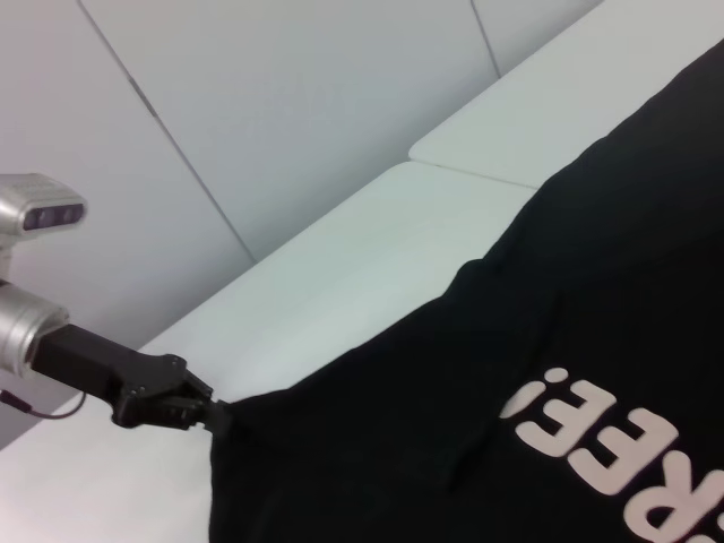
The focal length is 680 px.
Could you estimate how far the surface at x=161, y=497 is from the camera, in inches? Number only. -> 19.9
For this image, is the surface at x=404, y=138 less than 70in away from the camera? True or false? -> true
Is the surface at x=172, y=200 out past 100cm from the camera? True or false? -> false
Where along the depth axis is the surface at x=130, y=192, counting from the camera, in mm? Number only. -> 739
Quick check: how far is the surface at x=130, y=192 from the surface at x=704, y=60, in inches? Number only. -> 23.2
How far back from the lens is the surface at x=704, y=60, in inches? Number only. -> 25.6
